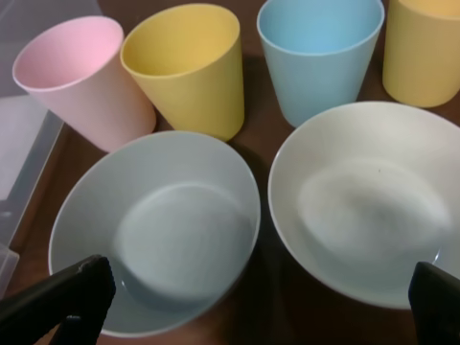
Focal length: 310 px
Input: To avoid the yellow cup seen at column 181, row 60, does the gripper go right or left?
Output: right
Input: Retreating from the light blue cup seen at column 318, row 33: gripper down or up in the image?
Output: down
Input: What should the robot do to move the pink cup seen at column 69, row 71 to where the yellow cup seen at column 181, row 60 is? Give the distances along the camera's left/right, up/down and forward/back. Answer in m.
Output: right: 0.088 m / up: 0.008 m / forward: 0.001 m
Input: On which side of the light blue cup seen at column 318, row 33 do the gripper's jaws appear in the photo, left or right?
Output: left
